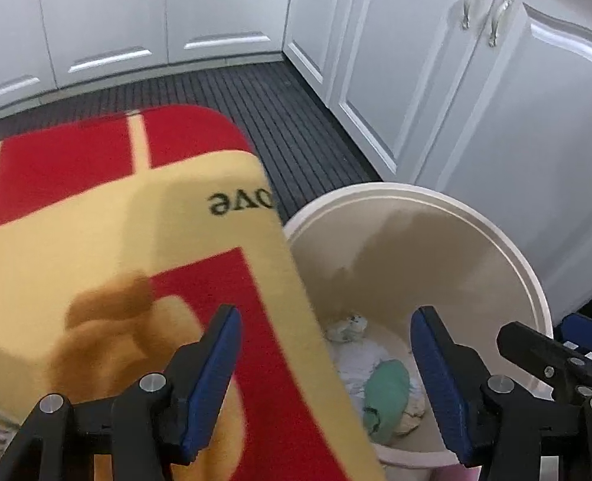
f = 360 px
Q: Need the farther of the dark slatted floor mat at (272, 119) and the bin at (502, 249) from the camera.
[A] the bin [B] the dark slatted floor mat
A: B
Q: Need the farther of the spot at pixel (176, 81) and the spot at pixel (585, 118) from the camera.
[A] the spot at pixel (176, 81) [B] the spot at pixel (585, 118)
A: A
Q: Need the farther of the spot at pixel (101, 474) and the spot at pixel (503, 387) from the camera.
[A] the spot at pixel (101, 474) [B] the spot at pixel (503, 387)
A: A
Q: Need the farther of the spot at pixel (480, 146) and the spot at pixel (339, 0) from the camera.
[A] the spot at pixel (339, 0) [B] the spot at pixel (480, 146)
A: A
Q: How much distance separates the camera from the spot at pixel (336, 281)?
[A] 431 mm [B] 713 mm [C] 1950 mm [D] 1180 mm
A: A
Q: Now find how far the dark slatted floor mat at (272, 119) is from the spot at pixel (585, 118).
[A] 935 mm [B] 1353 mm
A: A
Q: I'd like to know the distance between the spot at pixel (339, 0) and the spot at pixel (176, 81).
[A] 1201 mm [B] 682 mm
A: B
